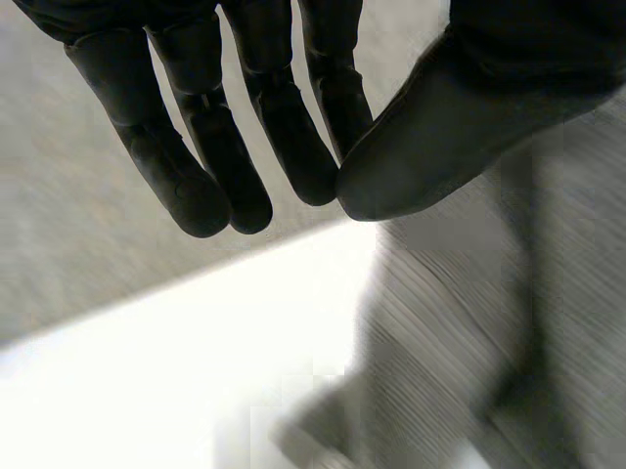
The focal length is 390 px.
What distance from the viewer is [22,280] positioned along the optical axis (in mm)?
591

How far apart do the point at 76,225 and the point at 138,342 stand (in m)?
0.247

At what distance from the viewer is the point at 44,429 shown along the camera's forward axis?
35.7 cm

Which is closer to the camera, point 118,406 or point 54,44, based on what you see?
point 118,406

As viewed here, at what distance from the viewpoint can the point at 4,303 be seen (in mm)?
591

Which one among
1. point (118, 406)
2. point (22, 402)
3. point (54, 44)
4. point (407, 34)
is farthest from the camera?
point (407, 34)

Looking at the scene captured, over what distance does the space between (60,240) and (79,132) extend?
0.559ft

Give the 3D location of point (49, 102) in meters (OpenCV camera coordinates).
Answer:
(-0.380, -0.195, 0.547)

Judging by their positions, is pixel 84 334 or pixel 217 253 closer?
pixel 84 334

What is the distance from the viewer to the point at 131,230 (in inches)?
24.35

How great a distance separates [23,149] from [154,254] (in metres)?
0.235

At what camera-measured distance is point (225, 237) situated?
66.5 cm

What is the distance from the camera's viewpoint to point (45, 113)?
0.549 metres

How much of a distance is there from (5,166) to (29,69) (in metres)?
0.142

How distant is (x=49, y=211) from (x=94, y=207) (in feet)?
0.204

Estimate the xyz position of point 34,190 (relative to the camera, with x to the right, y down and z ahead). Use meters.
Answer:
(-0.416, -0.071, 0.567)

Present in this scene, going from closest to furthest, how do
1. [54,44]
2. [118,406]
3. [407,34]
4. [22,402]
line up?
[118,406], [22,402], [54,44], [407,34]

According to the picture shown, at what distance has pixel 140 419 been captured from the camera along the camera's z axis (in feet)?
1.067

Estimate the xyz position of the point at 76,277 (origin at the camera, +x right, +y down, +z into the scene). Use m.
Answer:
(-0.381, 0.065, 0.612)

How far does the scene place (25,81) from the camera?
534mm

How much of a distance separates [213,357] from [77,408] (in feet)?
0.453

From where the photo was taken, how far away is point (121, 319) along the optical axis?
0.563 metres

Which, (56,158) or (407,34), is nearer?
(56,158)
